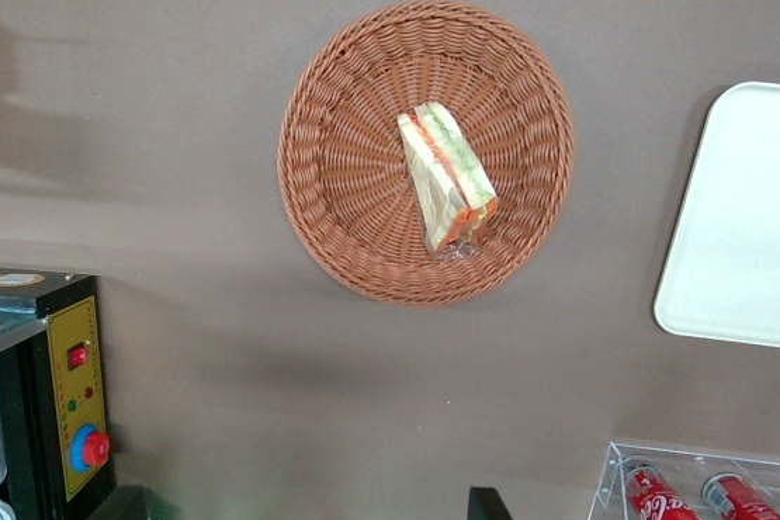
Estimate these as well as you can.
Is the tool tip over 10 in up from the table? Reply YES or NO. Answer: YES
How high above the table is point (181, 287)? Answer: 0.0 in
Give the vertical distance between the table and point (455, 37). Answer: 1.2 in
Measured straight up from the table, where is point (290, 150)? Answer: 1.4 in
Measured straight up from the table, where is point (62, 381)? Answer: 3.7 in
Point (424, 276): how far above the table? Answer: 0.9 in
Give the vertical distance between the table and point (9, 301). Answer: 4.7 in
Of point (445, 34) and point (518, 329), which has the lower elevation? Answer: point (518, 329)
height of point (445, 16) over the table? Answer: 2.0 in
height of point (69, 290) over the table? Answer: 2.3 in
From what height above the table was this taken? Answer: 24.3 in
